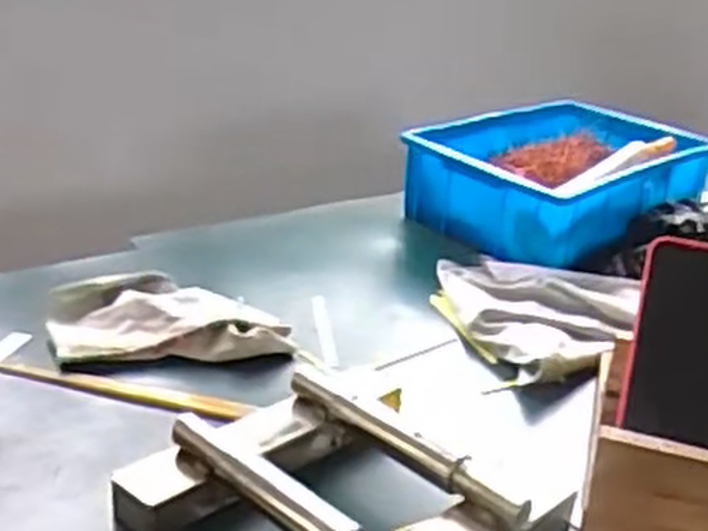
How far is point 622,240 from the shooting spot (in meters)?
0.92

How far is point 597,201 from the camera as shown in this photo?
0.89m

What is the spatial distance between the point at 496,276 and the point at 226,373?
0.915ft

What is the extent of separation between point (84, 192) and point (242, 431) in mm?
729

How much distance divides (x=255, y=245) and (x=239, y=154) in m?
0.42

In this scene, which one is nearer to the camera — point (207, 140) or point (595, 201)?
point (595, 201)

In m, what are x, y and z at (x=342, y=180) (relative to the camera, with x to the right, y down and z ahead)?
(-0.015, -0.115, 1.349)

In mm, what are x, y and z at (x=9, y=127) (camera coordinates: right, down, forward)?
(-422, -169, 1232)

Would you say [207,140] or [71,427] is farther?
[207,140]

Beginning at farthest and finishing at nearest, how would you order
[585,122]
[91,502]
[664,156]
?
[585,122], [664,156], [91,502]

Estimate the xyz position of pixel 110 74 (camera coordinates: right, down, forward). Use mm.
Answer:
(-300, -236, 1242)

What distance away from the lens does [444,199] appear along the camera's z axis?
92.8 cm

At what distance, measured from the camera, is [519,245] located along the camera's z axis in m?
0.89

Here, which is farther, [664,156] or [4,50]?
[4,50]

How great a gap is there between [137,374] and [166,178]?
0.62 metres

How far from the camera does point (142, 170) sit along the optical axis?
1267 millimetres

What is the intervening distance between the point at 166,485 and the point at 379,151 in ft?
2.76

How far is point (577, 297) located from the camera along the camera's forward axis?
0.82m

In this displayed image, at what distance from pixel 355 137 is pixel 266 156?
127 mm

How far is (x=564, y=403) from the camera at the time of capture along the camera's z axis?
2.304 ft

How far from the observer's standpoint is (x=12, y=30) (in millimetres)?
1172

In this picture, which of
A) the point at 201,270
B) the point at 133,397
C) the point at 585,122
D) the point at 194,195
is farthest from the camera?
the point at 194,195

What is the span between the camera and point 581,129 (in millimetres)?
1079
